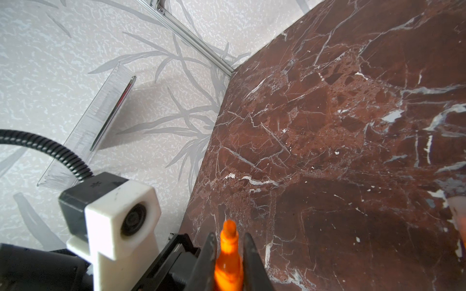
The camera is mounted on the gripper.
What's the distance to the bare orange pen from the camera position? Answer in a sentence. Seen from the camera, the bare orange pen lies at a depth of 6.4 centimetres.
